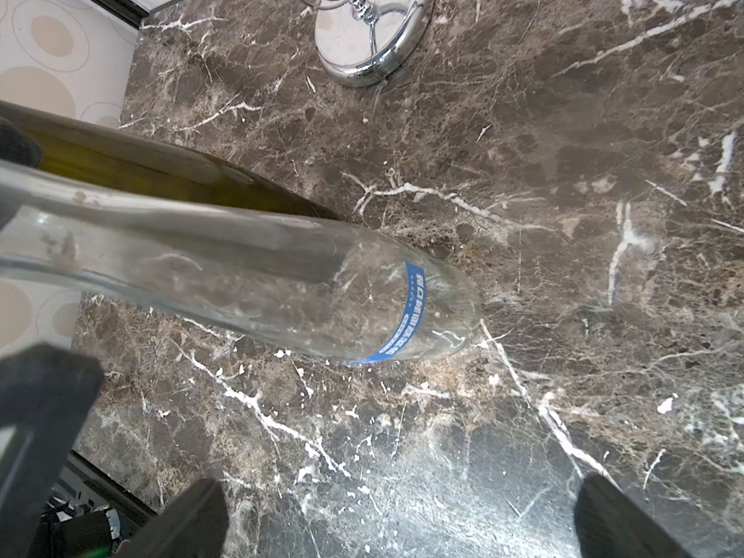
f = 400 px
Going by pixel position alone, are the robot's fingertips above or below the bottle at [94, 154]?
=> below
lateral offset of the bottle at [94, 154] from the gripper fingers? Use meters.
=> 0.180 m to the left
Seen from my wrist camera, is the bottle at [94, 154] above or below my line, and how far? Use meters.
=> 0.040 m up
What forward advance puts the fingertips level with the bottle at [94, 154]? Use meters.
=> 0.171 m
